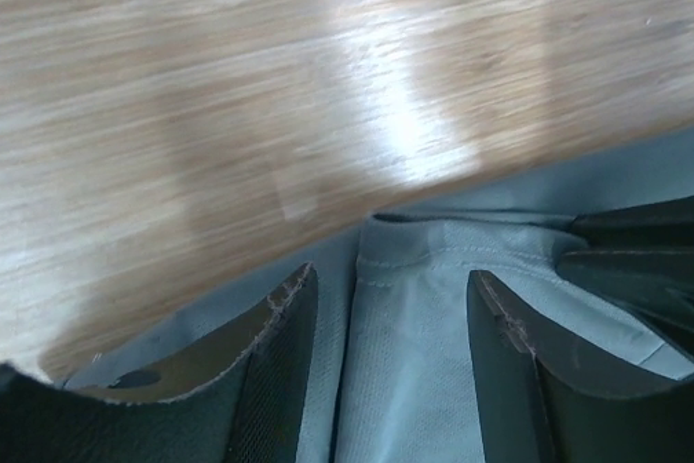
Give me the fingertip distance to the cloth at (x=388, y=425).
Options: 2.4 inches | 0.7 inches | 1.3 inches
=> 2.4 inches
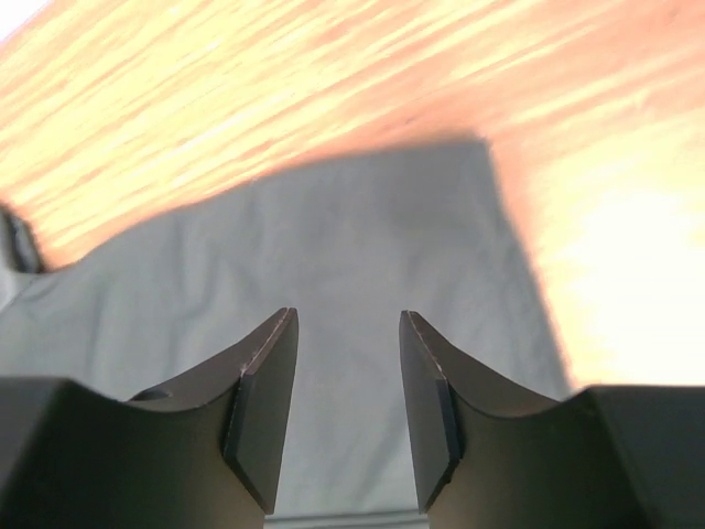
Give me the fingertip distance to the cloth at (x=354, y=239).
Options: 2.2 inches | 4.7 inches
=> 4.7 inches
